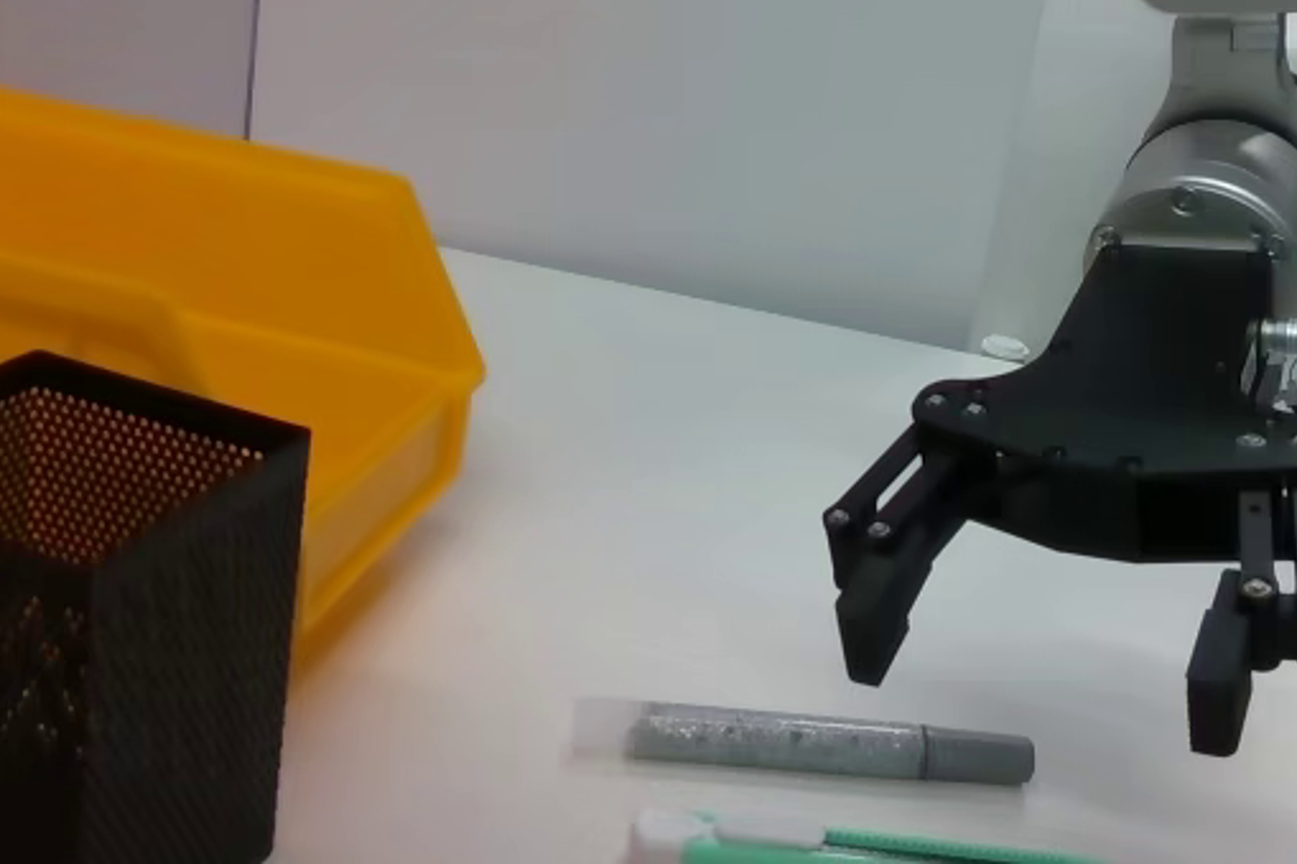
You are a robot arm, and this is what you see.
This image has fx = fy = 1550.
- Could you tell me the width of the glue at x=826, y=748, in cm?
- 1.6 cm
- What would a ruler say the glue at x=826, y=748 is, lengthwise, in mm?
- 131 mm
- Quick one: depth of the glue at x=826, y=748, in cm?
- 43.1 cm
